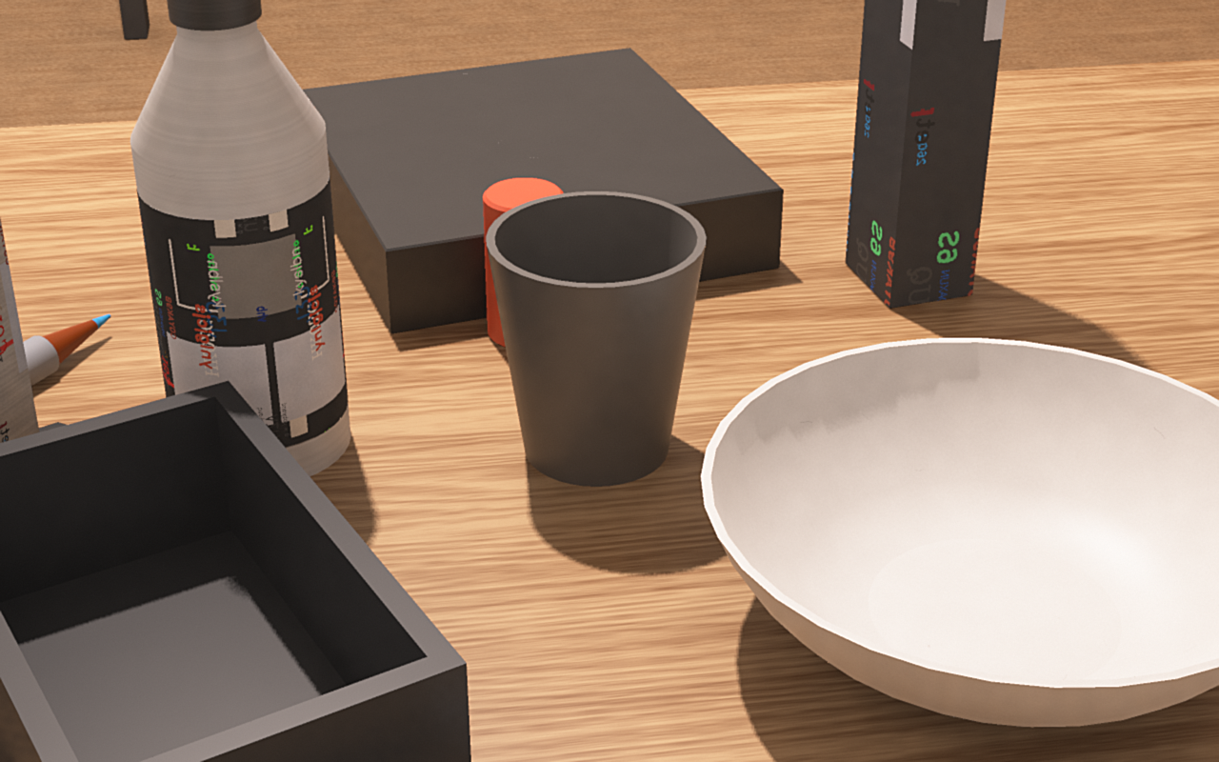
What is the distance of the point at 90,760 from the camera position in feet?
1.736

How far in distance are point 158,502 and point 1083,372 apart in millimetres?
318

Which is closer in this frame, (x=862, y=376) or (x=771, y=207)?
(x=862, y=376)

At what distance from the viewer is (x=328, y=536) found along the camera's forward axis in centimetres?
53.5

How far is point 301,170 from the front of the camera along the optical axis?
0.610m

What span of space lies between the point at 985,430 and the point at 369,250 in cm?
27.3

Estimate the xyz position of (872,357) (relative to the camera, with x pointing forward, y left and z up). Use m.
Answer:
(0.640, -0.092, 0.008)

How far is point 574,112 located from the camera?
0.860m

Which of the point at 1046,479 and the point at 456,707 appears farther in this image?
the point at 1046,479

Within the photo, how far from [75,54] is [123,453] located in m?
3.195

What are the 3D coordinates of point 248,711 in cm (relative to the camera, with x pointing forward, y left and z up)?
(54.8, 10.8, -9.9)

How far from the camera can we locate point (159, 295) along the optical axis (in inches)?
24.86

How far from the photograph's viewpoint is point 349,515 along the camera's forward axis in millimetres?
642

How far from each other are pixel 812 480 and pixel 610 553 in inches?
2.87

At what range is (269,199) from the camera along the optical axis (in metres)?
0.605

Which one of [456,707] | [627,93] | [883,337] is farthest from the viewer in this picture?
[627,93]

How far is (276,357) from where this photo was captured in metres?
0.633
